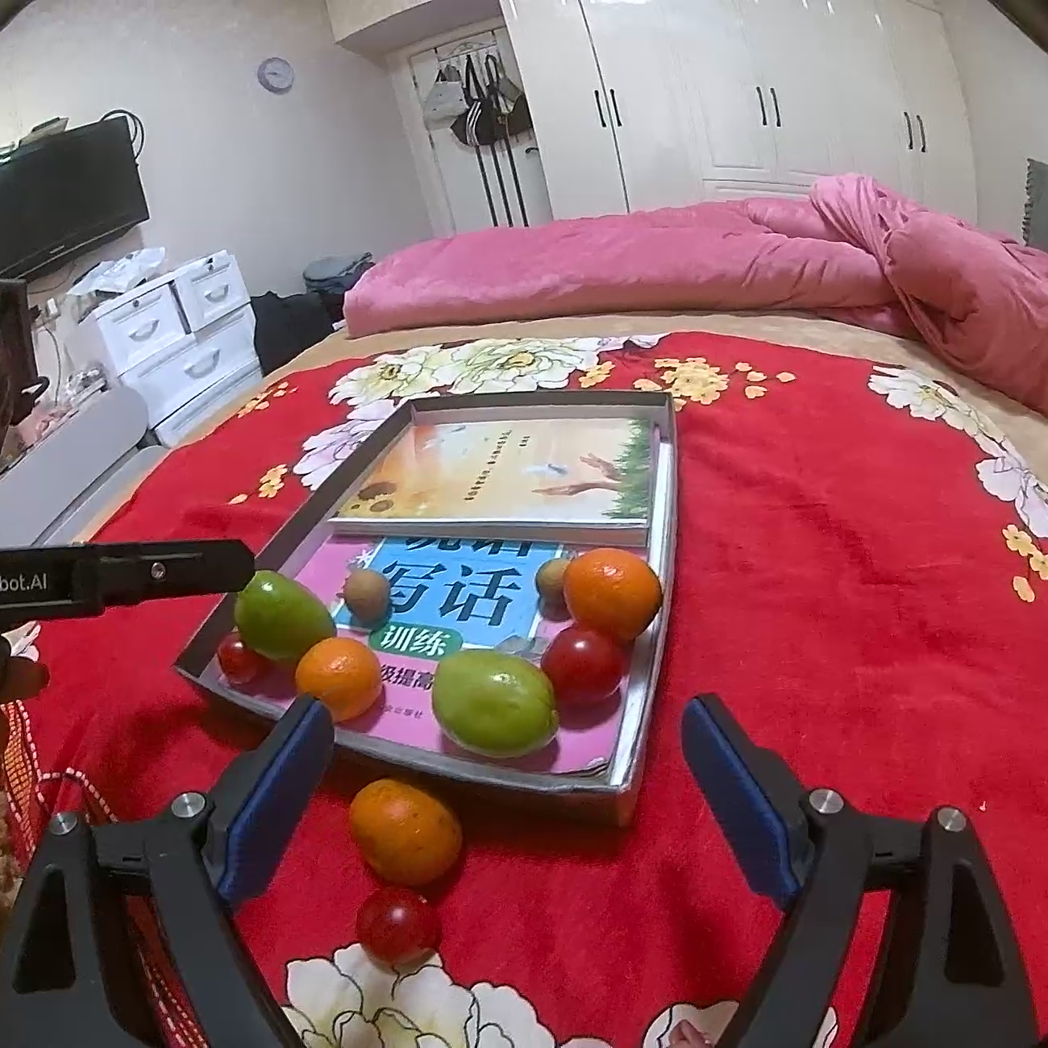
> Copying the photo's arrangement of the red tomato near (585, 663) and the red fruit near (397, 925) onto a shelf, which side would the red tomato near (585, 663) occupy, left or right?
right
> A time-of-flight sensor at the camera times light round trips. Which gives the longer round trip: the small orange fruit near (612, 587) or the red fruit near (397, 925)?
the small orange fruit
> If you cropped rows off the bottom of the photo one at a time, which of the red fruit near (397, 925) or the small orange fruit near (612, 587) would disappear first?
the red fruit
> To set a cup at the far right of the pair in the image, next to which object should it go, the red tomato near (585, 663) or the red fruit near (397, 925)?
the red tomato
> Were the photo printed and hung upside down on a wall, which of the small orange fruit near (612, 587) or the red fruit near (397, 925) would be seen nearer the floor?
the small orange fruit
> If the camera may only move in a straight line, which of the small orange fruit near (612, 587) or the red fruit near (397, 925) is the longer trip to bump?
the small orange fruit
